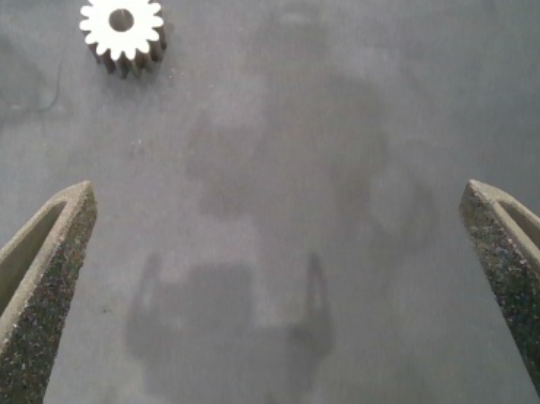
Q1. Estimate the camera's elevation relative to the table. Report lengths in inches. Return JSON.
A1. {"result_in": 12.1}

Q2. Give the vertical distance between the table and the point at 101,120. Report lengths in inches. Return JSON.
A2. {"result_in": 0.0}

